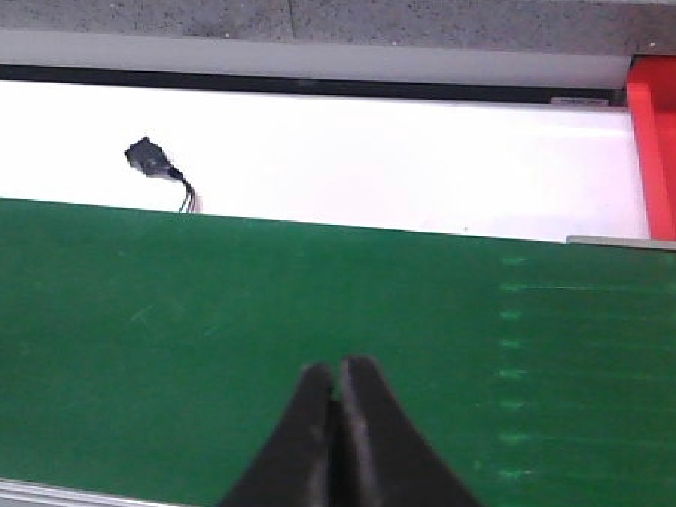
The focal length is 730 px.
- greater camera distance (the spot at 520,430, the spot at 258,180): The spot at 258,180
- depth of the spot at 517,504: 11 inches
- the spot at 258,180 to the spot at 54,136 dist: 6 inches
- the spot at 582,170–the spot at 517,504 distance: 10 inches
- the spot at 582,170 depth value: 19 inches
- camera-to-spot at 574,452 distance: 12 inches
